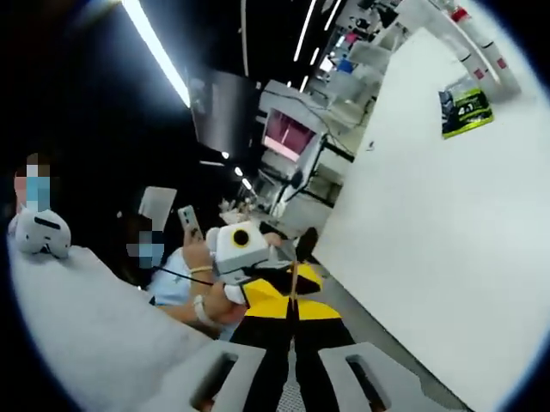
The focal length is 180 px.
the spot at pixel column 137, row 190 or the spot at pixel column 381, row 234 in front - the spot at pixel column 381, row 234
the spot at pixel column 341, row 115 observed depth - 3.05 m
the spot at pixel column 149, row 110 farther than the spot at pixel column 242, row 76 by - 0.98 m
